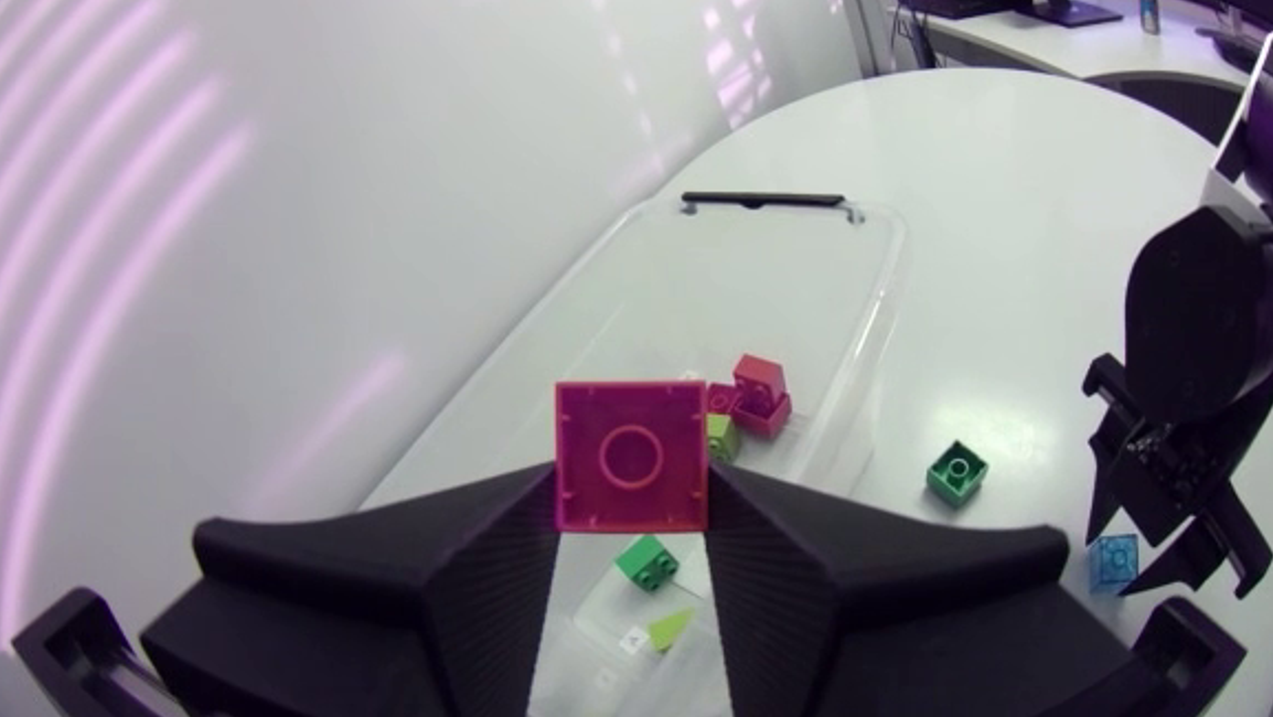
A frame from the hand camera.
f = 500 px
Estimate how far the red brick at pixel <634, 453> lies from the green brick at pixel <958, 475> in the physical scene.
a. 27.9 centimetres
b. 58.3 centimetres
a
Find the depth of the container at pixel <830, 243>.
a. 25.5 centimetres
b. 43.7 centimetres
a
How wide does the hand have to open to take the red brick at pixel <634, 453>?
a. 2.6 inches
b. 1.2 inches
b
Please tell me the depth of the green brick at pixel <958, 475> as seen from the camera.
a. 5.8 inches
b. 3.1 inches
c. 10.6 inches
c
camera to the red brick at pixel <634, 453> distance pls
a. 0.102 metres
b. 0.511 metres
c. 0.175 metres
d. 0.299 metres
a
